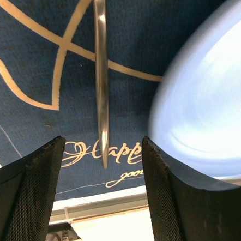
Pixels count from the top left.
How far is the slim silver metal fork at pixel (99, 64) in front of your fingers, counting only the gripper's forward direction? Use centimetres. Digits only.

1.7

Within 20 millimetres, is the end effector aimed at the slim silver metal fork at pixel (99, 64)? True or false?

false

